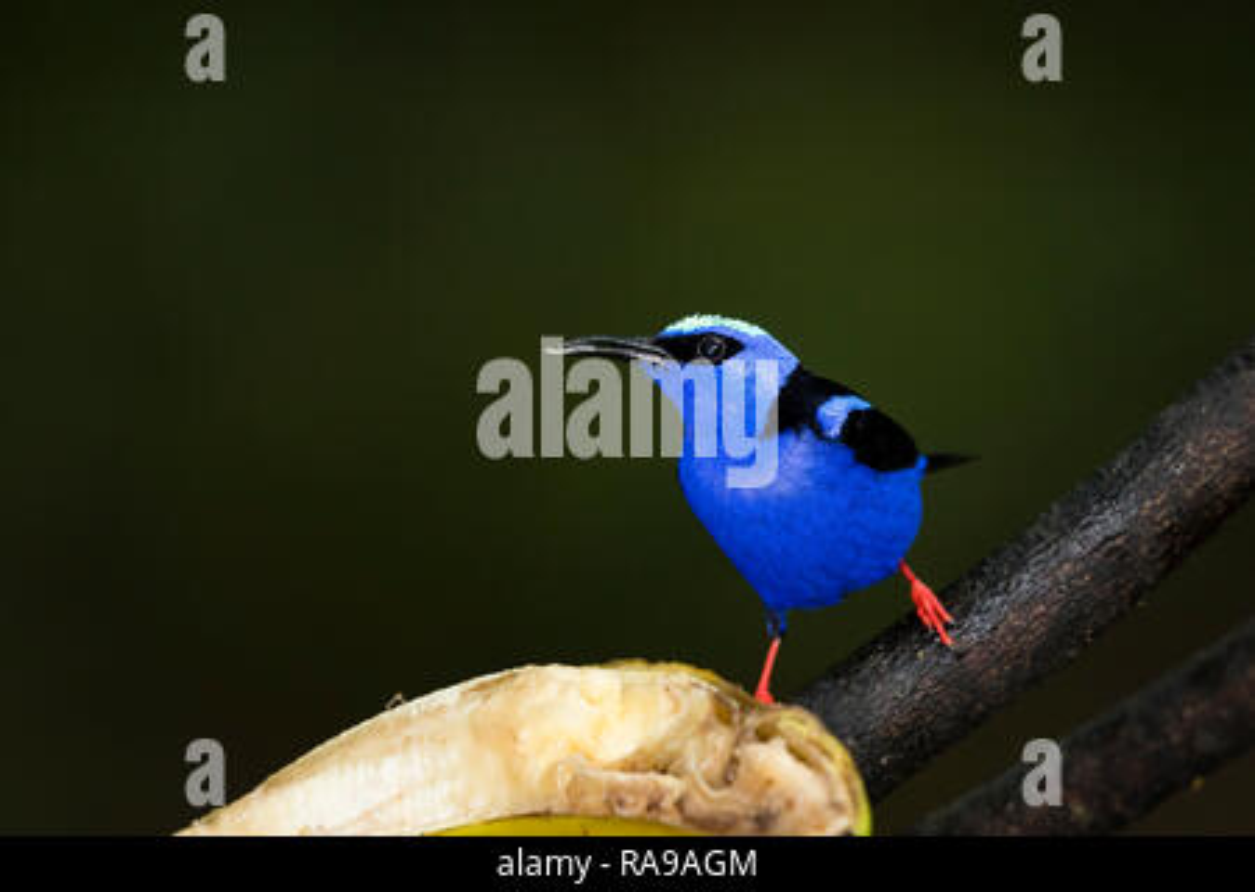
Tell me the distance from the viewpoint to the red-legged honeycreeper. Report lengths in cm. Answer in JSON.

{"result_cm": 40.7}

Tell me the distance from the viewpoint to the point at x=826, y=547. Report lengths in cm. Answer in JSON.

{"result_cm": 40.3}

Tell me the distance from the viewpoint to the point at x=1169, y=528. Report lengths in cm. Answer in JSON.

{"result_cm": 38.0}

Tell me the distance from the viewpoint to the point at x=857, y=539. Report lengths in cm. Answer in JSON.

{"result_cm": 40.3}

Tell me the distance from the viewpoint to the point at x=734, y=528. Report lengths in cm. Answer in JSON.

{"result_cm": 41.0}

If you stretched a string from the red-legged honeycreeper at x=812, y=478 straight to the point at x=734, y=528, how long would it be? Report lengths in cm. Answer in JSON.

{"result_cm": 1.8}

Roughly how far is the point at x=1169, y=528 from the point at x=826, y=547 in the actual scene? Report lengths in cm. Answer in JSON.

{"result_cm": 6.4}

